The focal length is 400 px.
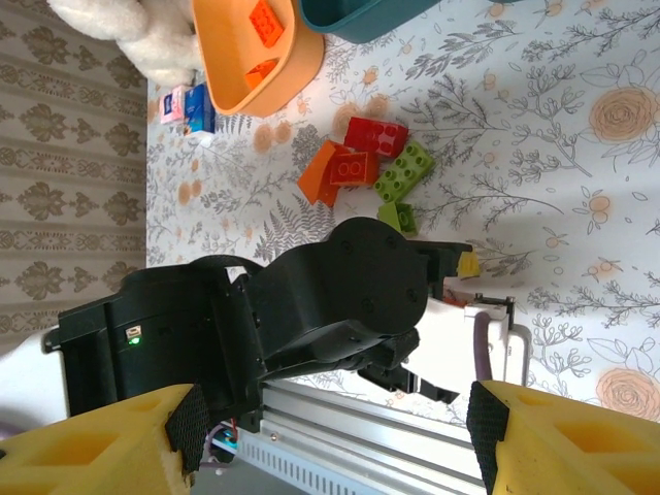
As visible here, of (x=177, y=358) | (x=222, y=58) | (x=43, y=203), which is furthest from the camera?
(x=43, y=203)

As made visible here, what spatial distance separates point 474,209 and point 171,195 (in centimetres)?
55.0

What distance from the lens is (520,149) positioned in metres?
0.333

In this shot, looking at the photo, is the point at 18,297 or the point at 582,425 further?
the point at 18,297

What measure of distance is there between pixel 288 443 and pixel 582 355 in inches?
14.28

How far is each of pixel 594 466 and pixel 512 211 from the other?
30.8 centimetres

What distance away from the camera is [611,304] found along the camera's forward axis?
290 mm

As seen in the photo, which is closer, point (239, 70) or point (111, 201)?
point (239, 70)

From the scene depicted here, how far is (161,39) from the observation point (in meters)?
0.579

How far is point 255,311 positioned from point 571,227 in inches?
9.99

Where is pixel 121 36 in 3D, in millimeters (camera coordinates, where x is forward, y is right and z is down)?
(552, -294, -292)

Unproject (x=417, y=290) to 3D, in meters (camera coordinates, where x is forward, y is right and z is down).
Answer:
(0.186, 0.039, 0.020)

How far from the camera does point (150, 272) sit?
0.673ft

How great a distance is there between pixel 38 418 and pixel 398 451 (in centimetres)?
33.0

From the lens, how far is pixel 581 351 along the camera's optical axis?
0.302m

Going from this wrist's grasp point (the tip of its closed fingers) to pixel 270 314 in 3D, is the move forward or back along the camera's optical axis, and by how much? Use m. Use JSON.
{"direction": "forward", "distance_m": 0.084}

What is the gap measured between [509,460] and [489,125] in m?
0.329

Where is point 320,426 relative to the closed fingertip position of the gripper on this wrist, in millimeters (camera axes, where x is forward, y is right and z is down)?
(384, -16, 178)

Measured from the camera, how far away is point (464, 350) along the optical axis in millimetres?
236

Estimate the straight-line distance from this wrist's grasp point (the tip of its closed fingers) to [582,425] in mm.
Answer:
49

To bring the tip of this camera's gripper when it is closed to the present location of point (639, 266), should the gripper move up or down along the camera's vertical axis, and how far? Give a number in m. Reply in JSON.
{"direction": "up", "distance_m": 0.022}

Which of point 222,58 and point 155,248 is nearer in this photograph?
point 222,58

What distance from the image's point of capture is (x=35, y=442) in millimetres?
64

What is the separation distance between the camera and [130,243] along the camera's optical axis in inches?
32.44

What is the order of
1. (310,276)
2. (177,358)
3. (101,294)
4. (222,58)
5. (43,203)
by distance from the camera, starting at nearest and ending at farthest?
(310,276) → (177,358) → (222,58) → (43,203) → (101,294)

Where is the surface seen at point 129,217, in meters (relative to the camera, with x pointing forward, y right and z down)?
(0.824, -0.419, -0.062)

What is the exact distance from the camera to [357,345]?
17.9 centimetres
